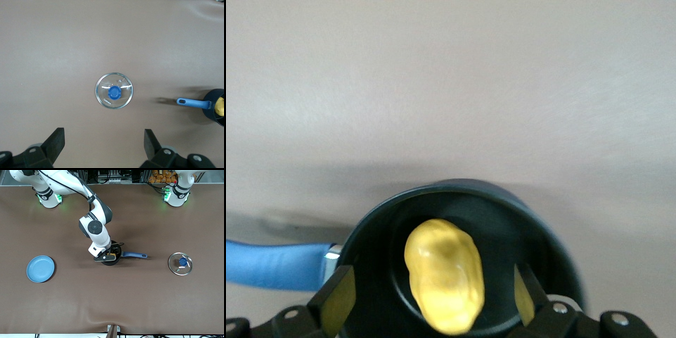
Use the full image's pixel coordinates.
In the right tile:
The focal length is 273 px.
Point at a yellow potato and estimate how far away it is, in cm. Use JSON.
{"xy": [443, 275], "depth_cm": 20.9}
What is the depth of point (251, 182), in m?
0.294
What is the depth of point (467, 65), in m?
0.251
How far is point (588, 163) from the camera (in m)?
0.242
